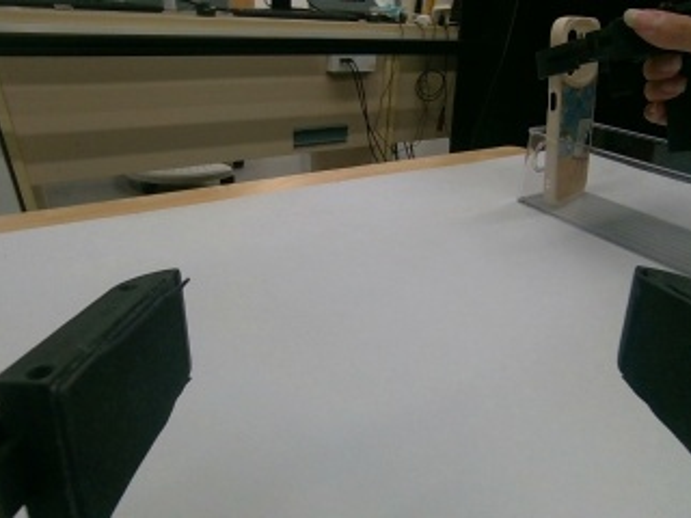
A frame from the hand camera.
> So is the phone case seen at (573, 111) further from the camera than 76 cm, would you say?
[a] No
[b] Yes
[a]
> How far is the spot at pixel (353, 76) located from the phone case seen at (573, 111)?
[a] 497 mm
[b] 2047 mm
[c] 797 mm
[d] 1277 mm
[d]
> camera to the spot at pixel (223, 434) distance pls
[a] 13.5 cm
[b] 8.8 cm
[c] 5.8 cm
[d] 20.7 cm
[d]
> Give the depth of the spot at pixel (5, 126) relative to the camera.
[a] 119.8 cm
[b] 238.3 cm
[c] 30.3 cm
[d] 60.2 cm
[a]
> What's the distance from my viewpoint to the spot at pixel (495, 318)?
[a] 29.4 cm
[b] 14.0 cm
[a]
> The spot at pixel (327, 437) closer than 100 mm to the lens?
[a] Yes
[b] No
[b]
